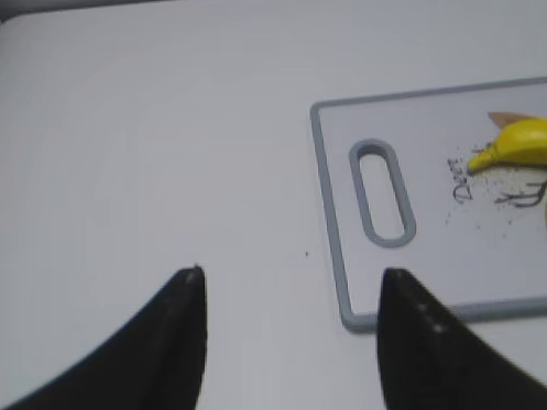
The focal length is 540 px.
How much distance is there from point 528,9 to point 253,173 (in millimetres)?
367

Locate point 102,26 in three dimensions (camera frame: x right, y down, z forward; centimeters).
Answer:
(-20.8, -21.7, 65.0)

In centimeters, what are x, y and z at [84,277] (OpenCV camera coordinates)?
(-14.6, 5.6, 42.8)

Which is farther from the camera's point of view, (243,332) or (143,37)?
(143,37)

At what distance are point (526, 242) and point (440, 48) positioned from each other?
24.7cm

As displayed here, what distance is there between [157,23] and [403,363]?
608 mm

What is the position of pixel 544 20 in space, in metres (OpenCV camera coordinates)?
(0.290, -0.198, 0.565)

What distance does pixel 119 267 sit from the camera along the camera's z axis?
430 mm

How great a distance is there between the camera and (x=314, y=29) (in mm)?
602

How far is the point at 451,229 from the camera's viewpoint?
412 mm

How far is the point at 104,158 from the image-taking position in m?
0.508

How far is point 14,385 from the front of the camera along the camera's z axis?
378mm

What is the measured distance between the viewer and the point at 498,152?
1.426 feet

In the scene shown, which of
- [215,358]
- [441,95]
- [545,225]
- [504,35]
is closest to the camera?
[215,358]

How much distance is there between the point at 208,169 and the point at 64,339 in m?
0.178

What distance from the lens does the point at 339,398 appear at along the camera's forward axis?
352 millimetres

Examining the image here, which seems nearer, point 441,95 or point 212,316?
point 212,316

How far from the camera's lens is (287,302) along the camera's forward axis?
396 millimetres

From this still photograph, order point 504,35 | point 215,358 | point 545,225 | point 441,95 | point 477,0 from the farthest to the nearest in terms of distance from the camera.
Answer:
point 477,0
point 504,35
point 441,95
point 545,225
point 215,358

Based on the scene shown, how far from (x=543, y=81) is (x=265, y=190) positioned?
284 mm

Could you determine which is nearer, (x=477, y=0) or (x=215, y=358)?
(x=215, y=358)

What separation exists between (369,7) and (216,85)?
21.1 cm

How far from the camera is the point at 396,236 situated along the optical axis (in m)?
0.415
